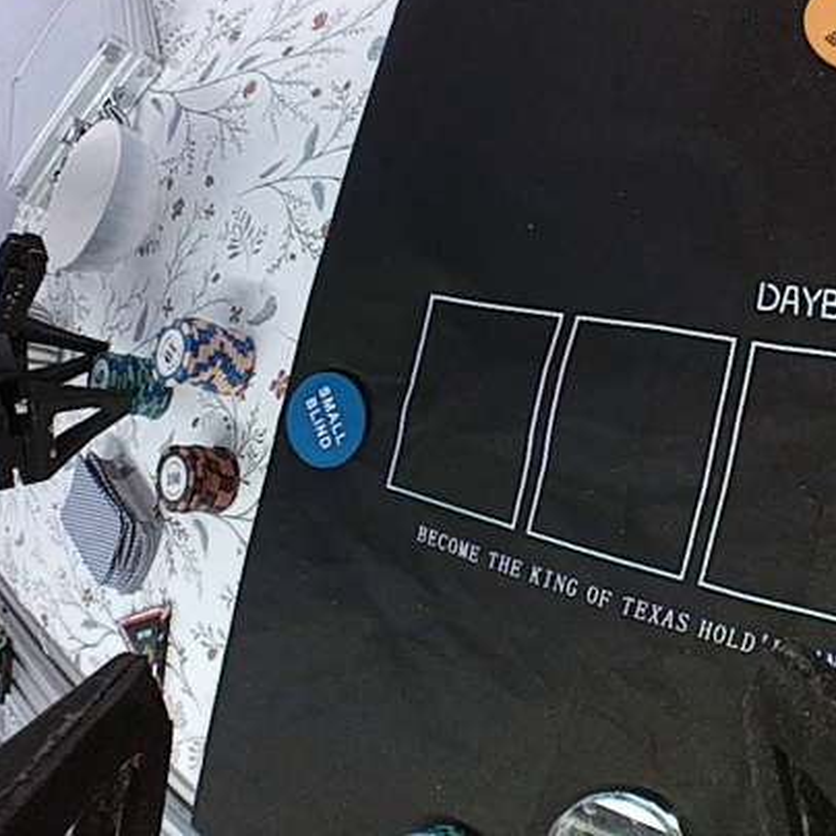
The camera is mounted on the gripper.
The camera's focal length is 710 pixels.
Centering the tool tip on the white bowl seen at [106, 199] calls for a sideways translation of 237mm left.
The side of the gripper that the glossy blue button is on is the left.
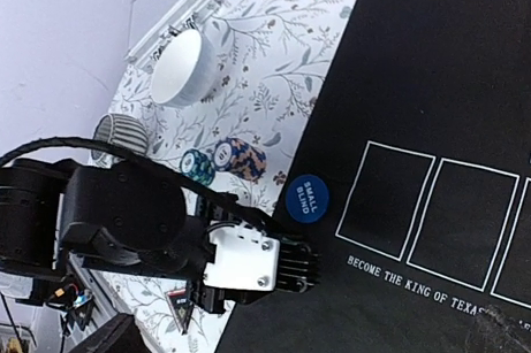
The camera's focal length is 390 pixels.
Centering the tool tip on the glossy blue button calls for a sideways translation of 6mm right.
